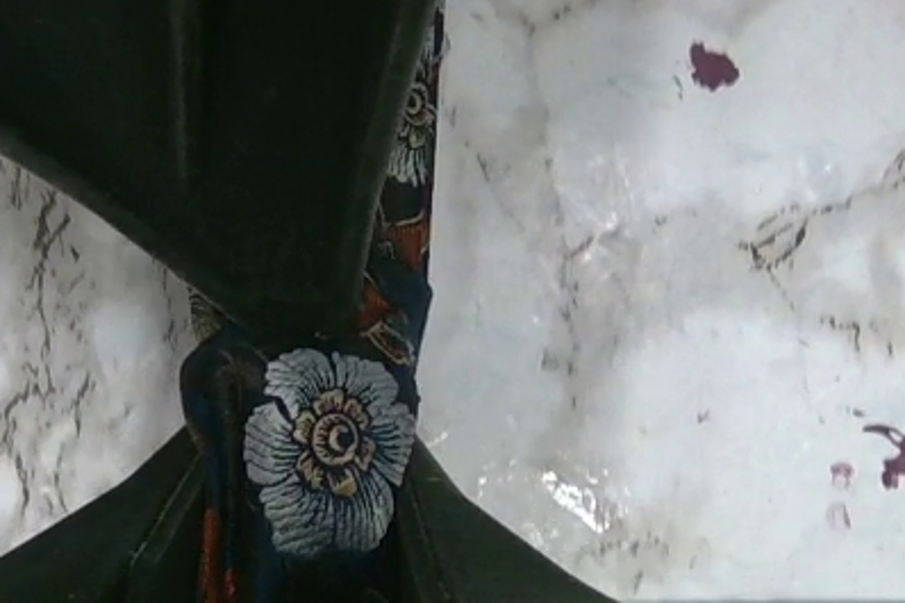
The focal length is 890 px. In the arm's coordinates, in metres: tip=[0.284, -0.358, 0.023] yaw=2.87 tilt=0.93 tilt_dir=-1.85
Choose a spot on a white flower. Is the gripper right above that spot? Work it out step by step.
White flower: pixel (330, 438)
Going straight down, the gripper lands at: (302, 446)
Error right in the picture ≈ 0.005 m
Error up in the picture ≈ 0.004 m
Picture right, in the arm's axes = (cos(yaw), sin(yaw)) = (cos(2.87), sin(2.87)) = (-0.963, 0.268)
Picture up, in the arm's axes = (-sin(yaw), cos(yaw)) = (-0.268, -0.963)
Move = error right · picture right + error up · picture up = 0.005 · (-0.963, 0.268) + 0.004 · (-0.268, -0.963) = (-0.006, -0.003) m
Target = tip + move = (0.284, -0.358) + (-0.006, -0.003) = (0.278, -0.361) m
Distance to move = √((-0.006)² + (-0.003)²) = 0.007 m
Lined up (within 0.02 m)? 0.007 < 0.02, so yes
